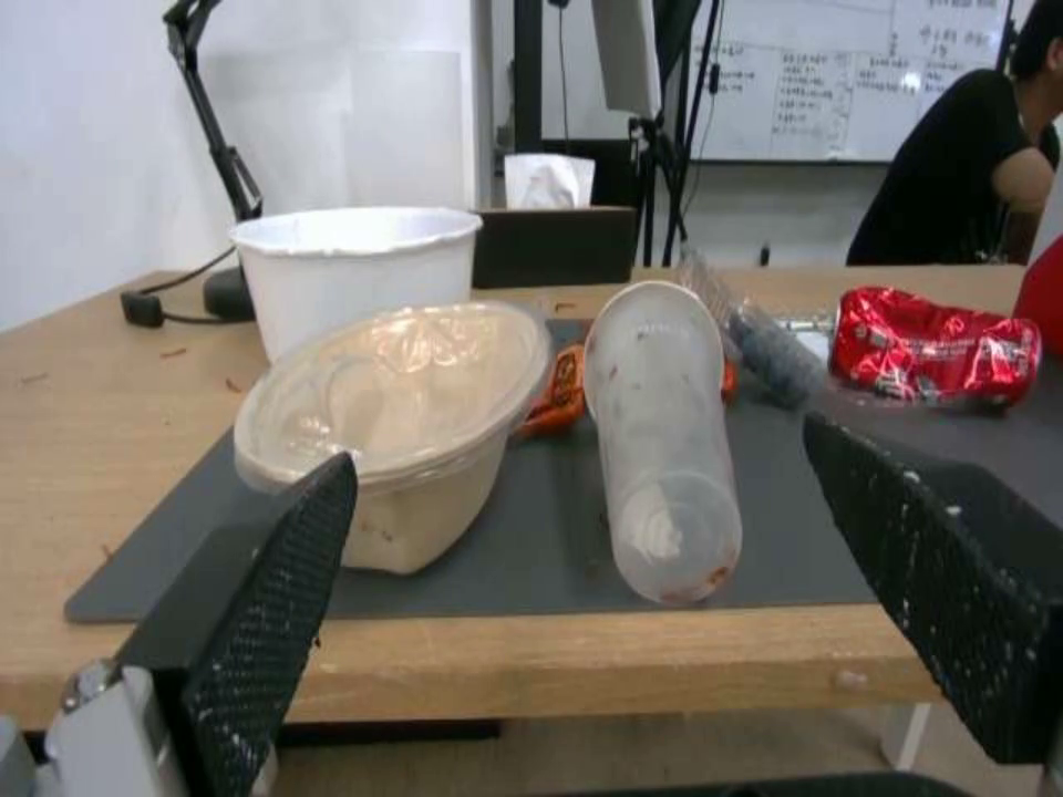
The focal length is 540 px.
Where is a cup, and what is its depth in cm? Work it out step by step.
Position in the image: (662, 444)
Endpoints: (598, 450), (726, 436)
Size in the image = sqrt((726 - 598)**2 + (450 - 436)**2) = 129 px
Real size ~ 6.1 cm
Depth = focal length * real size / size in the image = 540 * 6.1 / 129 = 25.5 cm
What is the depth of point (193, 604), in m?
0.075
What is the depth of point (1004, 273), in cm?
82.2
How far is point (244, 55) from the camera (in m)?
0.736
